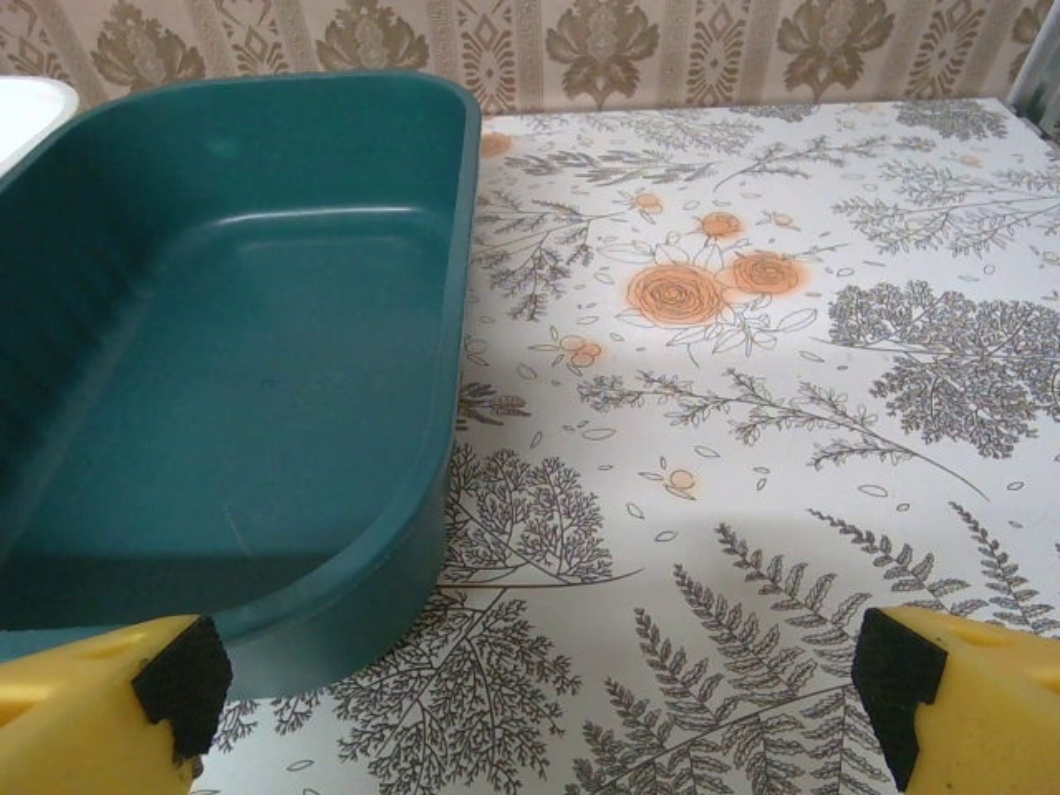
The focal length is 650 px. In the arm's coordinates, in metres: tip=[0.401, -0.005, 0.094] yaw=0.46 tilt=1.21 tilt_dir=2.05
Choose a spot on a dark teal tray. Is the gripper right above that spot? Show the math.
Dark teal tray: at (234, 265)
Spot straight below the gripper: (556, 784)
Offset right in the image ≈ -0.136 m
Offset up in the image ≈ 0.203 m
Image right, in the arm's axes = (cos(yaw), sin(yaw)) = (cos(0.46), sin(0.46)) = (0.896, 0.444)
Image up, in the arm's axes = (-sin(yaw), cos(yaw)) = (-0.444, 0.896)
Move = offset right · image right + offset up · image up = -0.136 · (0.896, 0.444) + 0.203 · (-0.444, 0.896) = (-0.212, 0.122) m
New position = tip + move = (0.401, -0.005) + (-0.212, 0.122) = (0.189, 0.117) m
Length of the move = √((-0.212)² + 0.122²) = 0.245 m
Lined up (within 0.02 m)? 0.245 ≥ 0.02, so no
